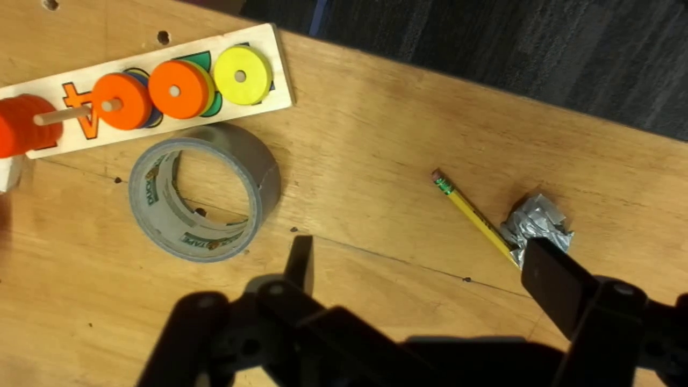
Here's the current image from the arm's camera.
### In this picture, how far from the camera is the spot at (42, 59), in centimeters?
29.7 centimeters

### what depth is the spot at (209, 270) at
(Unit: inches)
13.4 inches

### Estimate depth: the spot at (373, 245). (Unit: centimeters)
31.4 centimeters

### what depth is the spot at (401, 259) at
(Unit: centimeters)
31.6 centimeters

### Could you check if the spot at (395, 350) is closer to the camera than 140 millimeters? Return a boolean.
true

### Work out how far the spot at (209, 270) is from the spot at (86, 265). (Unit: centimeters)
11.6 centimeters

